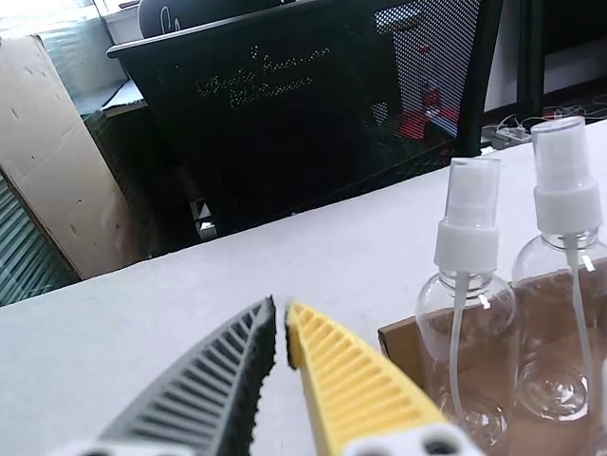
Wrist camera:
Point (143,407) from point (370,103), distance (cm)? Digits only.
58
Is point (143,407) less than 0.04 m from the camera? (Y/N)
N
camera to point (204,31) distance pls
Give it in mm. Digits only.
500
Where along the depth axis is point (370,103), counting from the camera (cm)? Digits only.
61
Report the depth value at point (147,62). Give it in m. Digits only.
0.51
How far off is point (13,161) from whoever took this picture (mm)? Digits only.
974
